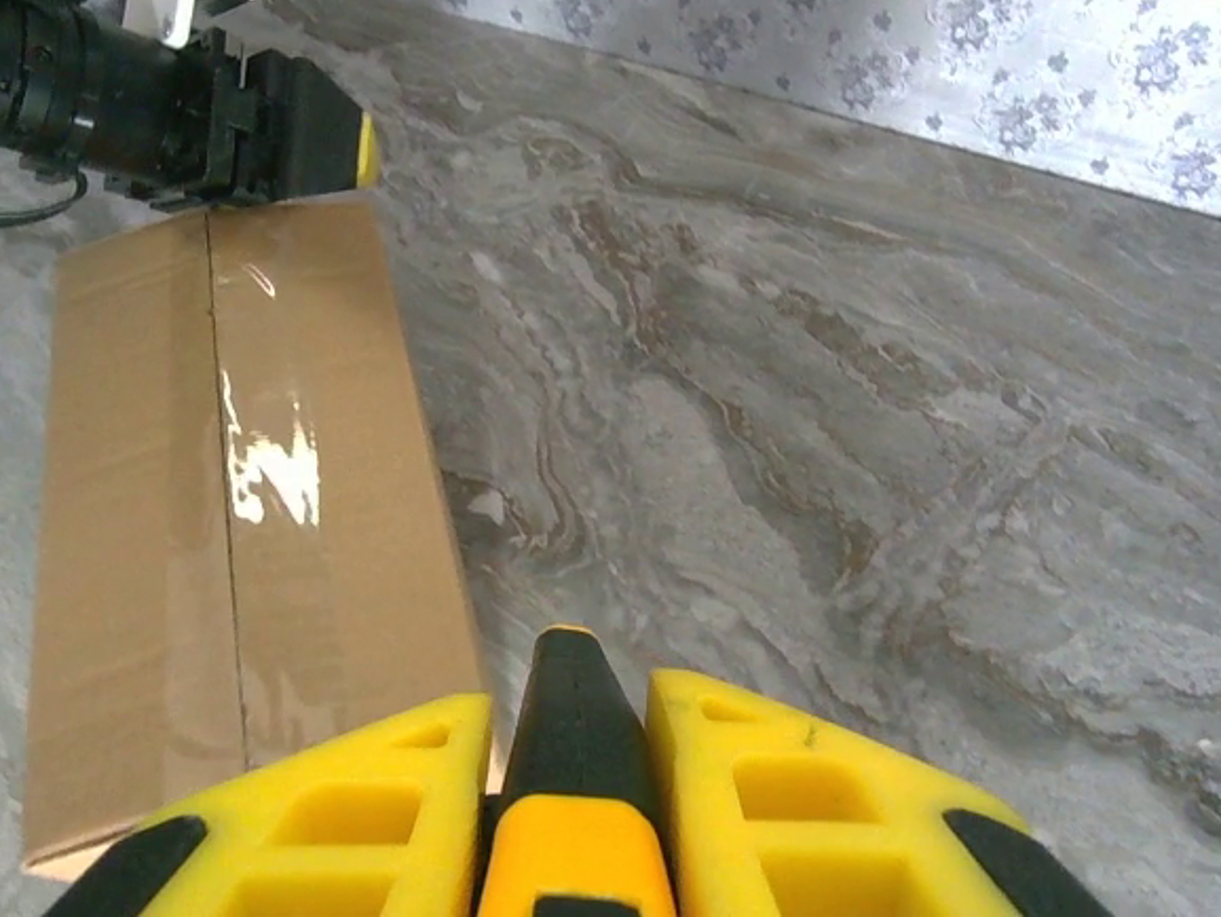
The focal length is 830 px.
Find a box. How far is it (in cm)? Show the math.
Location: (250, 588)
Edges: (38, 567), (438, 476)
Apparent size = √((438 - 38)² + (567 - 476)²) = 410 px
Actual size ≈ 12.9 cm
Depth = focal length × actual size / apparent size = 830 × 12.9 / 410 = 26.1 cm
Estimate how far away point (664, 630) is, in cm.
41.8
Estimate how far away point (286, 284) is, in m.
0.322
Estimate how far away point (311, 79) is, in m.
0.341
